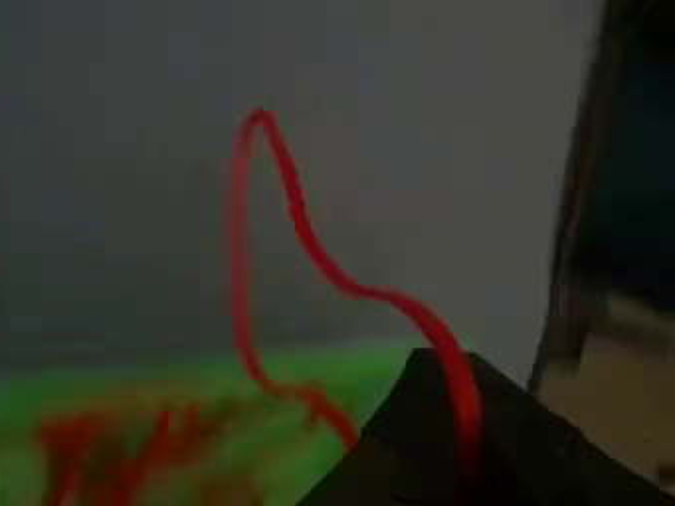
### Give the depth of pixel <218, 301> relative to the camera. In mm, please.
224

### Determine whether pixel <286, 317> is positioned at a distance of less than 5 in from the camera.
No

